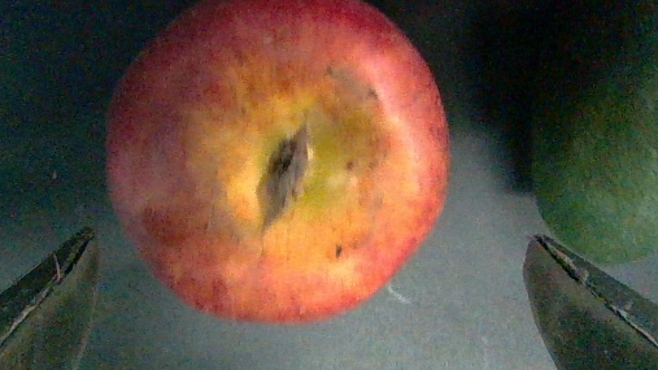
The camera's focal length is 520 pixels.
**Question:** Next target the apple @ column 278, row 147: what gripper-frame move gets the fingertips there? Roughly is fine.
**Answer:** That's 0 inches to the left, 1 inch up and 0 inches back.

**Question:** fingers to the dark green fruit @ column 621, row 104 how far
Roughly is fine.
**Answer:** 3 inches in a straight line.

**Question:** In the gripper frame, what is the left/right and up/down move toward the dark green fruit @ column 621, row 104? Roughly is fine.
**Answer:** The in-plane displacement from the gripper axis to the dark green fruit @ column 621, row 104 amounts to 2 inches to the right and 1 inch up.

